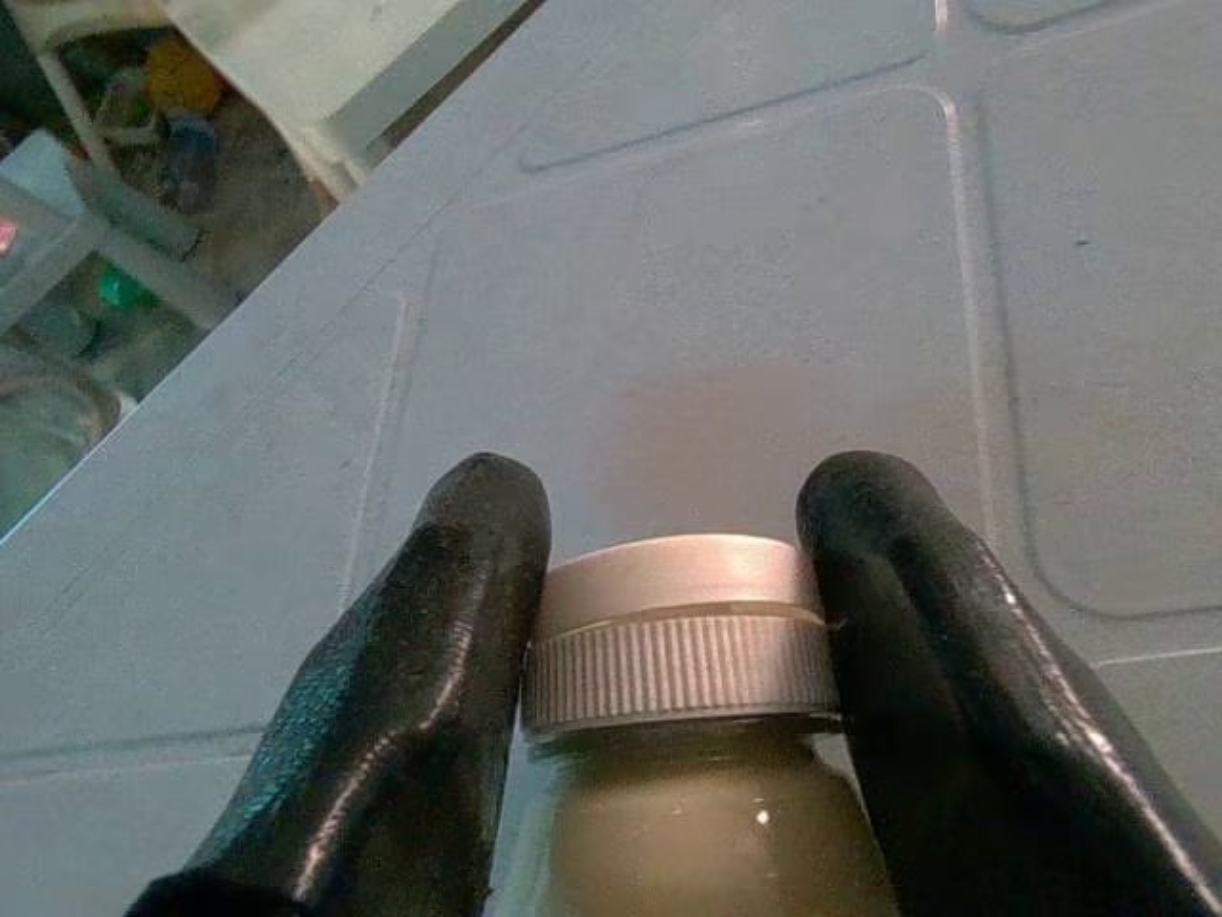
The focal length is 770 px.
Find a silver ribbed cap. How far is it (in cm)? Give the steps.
Pixel: (690, 625)
Edge pixels: (667, 539), (681, 720)
Apparent size = √((681 - 667)² + (720 - 539)²) = 182 px
Actual size ≈ 1.9 cm
Depth = focal length · actual size / apparent size = 770 · 1.9 / 182 = 8.0 cm
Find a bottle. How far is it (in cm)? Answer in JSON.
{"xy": [680, 692], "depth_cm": 7.3}
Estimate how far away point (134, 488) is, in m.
0.163
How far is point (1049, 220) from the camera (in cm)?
12.4
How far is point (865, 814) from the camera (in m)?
0.076
